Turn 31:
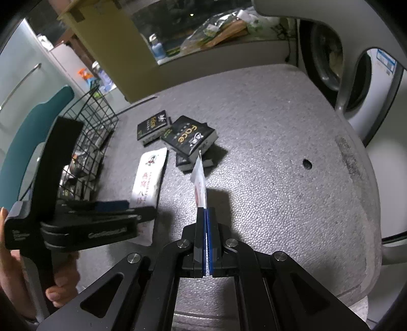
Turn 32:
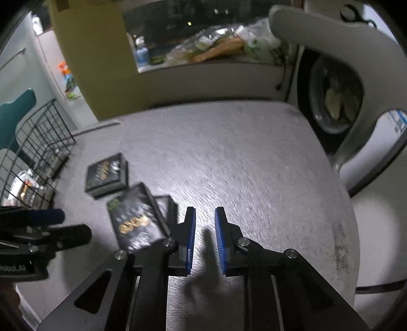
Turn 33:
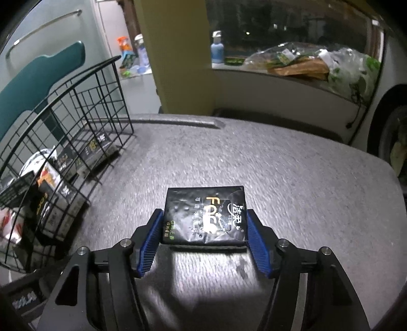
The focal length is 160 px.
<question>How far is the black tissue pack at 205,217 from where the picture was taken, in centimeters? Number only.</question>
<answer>10.6</answer>
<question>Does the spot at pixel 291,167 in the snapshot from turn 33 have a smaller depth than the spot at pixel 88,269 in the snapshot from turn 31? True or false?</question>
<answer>true</answer>
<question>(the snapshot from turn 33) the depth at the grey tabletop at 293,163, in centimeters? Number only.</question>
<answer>14.3</answer>
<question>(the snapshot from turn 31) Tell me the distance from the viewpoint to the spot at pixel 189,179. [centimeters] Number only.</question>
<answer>19.7</answer>
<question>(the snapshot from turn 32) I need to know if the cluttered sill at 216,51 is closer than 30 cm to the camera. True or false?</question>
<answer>false</answer>
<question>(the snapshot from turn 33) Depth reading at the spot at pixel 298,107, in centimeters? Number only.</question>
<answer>54.9</answer>
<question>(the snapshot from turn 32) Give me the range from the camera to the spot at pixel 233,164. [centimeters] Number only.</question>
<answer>18.3</answer>
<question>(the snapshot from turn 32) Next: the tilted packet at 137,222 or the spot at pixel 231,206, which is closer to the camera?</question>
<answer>tilted packet at 137,222</answer>
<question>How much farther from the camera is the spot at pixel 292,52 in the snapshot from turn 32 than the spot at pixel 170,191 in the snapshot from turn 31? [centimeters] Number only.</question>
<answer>29.6</answer>
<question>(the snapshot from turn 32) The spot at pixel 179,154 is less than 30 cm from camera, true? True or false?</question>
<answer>true</answer>
